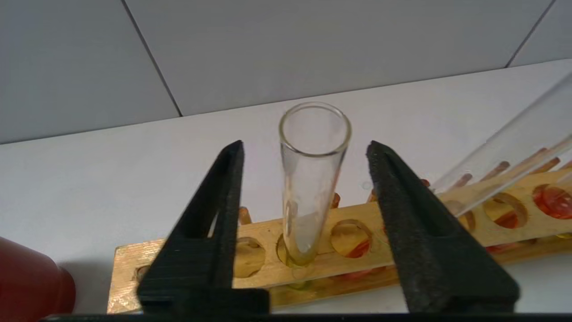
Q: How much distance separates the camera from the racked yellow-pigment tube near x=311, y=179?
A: 80 millimetres
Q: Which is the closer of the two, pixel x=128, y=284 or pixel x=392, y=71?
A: Pixel x=128, y=284
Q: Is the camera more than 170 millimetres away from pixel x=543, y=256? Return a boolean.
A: True
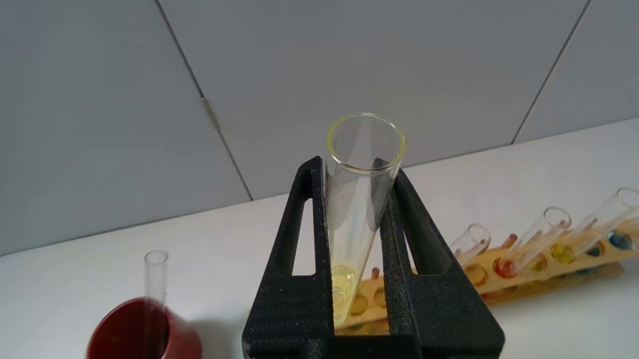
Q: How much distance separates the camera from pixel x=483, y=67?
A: 398 millimetres
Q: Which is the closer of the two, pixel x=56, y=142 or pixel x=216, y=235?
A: Pixel x=56, y=142
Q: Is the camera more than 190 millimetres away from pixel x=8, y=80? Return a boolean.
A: True
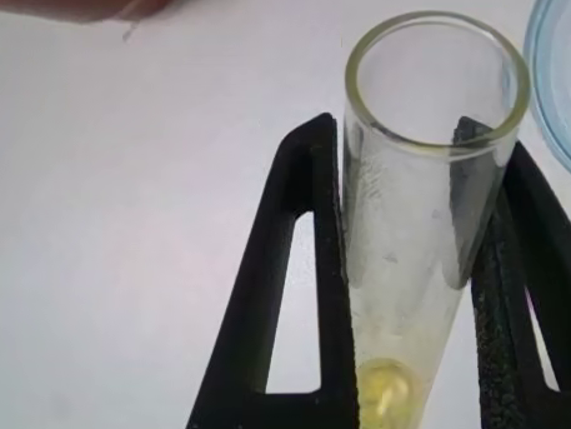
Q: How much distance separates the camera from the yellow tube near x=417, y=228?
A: 107 millimetres
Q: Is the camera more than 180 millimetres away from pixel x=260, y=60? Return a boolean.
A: True
